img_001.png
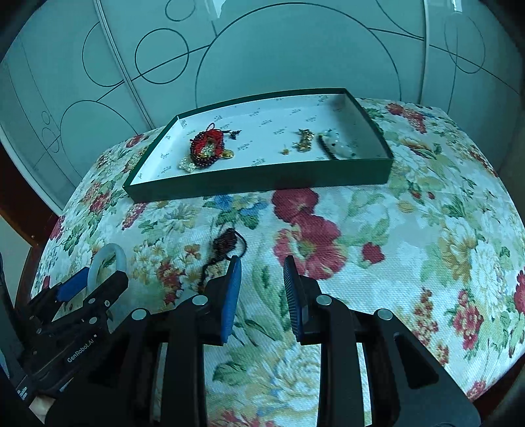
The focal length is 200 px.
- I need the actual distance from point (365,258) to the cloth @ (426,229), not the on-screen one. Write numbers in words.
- Eight centimetres
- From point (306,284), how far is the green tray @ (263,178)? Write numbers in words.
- Thirteen centimetres
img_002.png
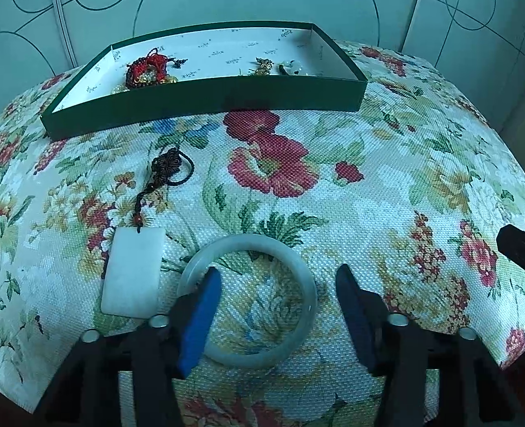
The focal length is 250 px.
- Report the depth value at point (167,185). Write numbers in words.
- Sixteen centimetres
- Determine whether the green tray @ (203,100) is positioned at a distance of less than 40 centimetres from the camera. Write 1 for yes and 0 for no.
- 1
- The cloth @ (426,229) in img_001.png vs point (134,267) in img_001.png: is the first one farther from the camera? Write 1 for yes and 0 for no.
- 0
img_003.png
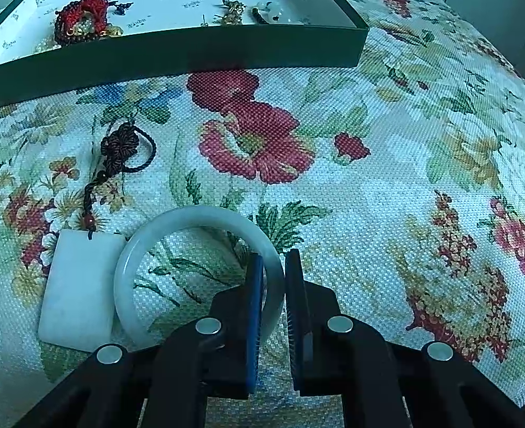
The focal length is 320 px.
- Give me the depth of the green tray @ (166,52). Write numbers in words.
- Eighteen centimetres
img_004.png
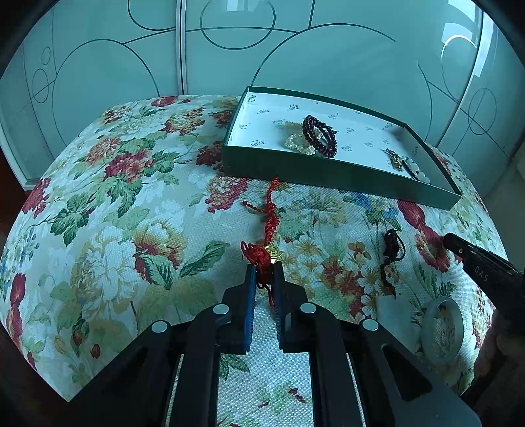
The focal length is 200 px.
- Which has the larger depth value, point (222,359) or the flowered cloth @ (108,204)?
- The flowered cloth @ (108,204)
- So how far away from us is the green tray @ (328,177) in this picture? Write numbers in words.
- Nineteen centimetres
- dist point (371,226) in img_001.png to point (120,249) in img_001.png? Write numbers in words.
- Twenty-four centimetres
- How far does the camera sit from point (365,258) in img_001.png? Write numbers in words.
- Fifteen centimetres
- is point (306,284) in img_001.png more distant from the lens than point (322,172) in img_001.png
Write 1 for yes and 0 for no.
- 0
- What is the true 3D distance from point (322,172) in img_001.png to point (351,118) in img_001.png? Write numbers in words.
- Seventeen centimetres
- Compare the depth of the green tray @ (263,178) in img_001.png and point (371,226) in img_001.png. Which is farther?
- The green tray @ (263,178) in img_001.png
